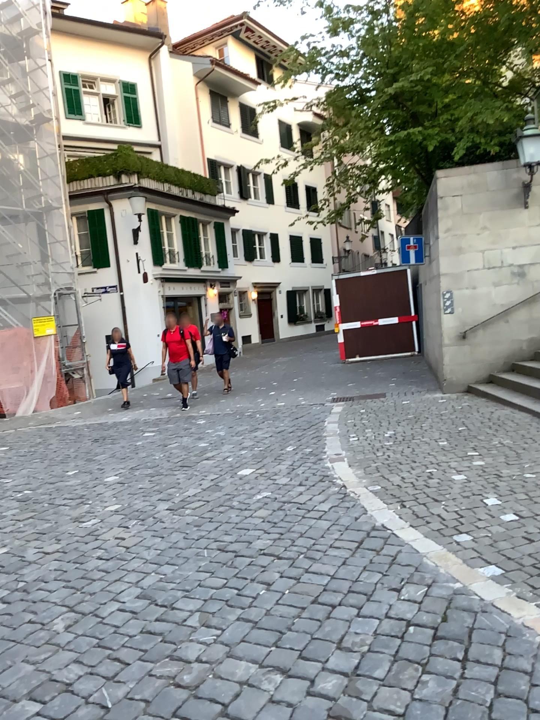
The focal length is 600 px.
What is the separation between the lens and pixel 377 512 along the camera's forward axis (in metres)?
4.19

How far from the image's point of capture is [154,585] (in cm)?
329

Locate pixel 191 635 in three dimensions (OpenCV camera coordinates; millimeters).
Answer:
(-353, 1293, 2727)

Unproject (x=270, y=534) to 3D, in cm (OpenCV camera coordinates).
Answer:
(1, 120, 394)

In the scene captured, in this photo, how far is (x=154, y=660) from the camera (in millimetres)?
2549

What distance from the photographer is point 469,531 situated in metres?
3.64

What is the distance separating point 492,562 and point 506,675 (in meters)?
1.00

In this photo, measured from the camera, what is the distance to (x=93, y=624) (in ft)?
9.53

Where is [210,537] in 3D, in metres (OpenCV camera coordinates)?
(-0.38, 1.23, 3.96)

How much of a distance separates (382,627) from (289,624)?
42cm

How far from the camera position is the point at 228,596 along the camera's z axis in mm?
3082

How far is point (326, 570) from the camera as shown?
3297mm

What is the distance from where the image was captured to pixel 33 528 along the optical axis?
4.40m

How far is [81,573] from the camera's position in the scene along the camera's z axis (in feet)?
11.6
